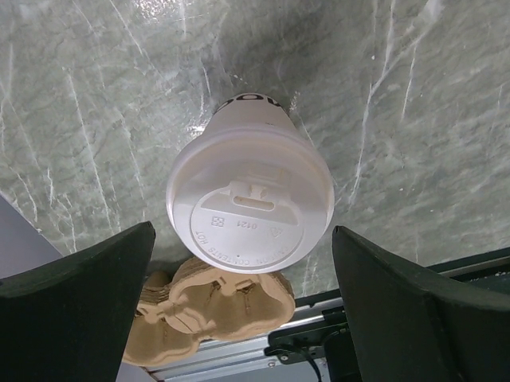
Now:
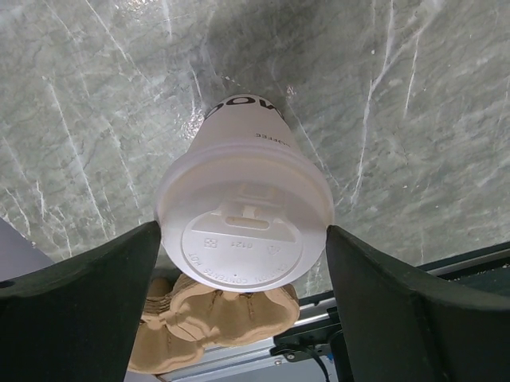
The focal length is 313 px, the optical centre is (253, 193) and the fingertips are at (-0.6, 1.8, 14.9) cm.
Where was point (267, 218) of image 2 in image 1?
[272, 199]
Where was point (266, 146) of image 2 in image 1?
[270, 130]
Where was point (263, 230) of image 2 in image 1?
[268, 211]
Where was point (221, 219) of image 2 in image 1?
[230, 198]
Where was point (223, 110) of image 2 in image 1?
[233, 104]
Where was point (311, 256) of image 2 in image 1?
[311, 239]
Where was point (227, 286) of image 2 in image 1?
[230, 267]
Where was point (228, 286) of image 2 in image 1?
[230, 267]
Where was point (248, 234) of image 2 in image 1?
[253, 215]
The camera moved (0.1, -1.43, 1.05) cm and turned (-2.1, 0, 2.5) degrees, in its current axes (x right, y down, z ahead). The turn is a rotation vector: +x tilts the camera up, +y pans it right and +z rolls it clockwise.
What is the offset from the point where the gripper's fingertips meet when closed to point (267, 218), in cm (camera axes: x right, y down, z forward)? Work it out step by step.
In image 1: (272, 199)
Lens distortion: small
Corrected for the turn = (272, 199) rotated by (2.1, 0, -2.5) degrees = (272, 187)
Parallax in y = 187 - 218 = -31 px
Pixels from centre = 187 - 193 = -6 px
Depth = (focal length × move down - pixels from centre × move ahead) / parallax = (313 × (-1.43) - (-6) × 1.05) / (-31) = (-447.59 - (-6.3)) / (-31) = -441.29 / (-31) = 14.2 cm
Right of the camera = (x - centre x) × depth / focal length = (267 - 253) × 14.2 / 313 = 0.6 cm
Down from the camera = (y - centre y) × depth / focal length = (218 - 193) × 14.2 / 313 = 1.1 cm
From the fingertips = (right, down, depth) - fingertips = (0.6, 1.1, 14.2) - (-0.6, 1.8, 14.9) = (1.2, -0.7, -0.7) cm
Between the fingers? yes
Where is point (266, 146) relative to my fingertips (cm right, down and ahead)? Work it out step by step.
In image 1: (270, 130)
Lens distortion: small
Corrected for the turn = (270, 130) rotated by (2.1, 0, -2.5) degrees = (267, 117)
Parallax in y = 117 - 146 = -29 px
Pixels from centre = 117 - 193 = -76 px
Depth = (focal length × move down - pixels from centre × move ahead) / parallax = (313 × (-1.43) - (-76) × 1.05) / (-29) = (-447.59 - (-79.8)) / (-29) = -367.79 / (-29) = 12.7 cm
Right of the camera = (x - centre x) × depth / focal length = (266 - 253) × 12.7 / 313 = 0.5 cm
Down from the camera = (y - centre y) × depth / focal length = (146 - 193) × 12.7 / 313 = -1.9 cm
From the fingertips = (right, down, depth) - fingertips = (0.5, -1.9, 12.7) - (-0.6, 1.8, 14.9) = (1.1, -3.7, -2.2) cm
Between the fingers? no
